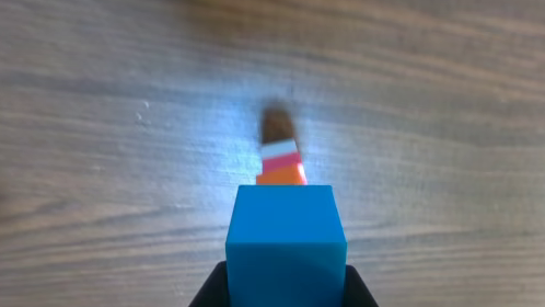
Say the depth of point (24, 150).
26.0 centimeters.
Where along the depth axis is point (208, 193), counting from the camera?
27.6 centimeters.
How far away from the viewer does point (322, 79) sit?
25.4 centimeters.
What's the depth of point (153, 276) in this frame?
29.6 centimeters.
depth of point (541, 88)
26.5 centimeters.
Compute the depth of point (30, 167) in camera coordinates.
26.4 centimeters.
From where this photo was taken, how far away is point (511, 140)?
27.5 centimeters.
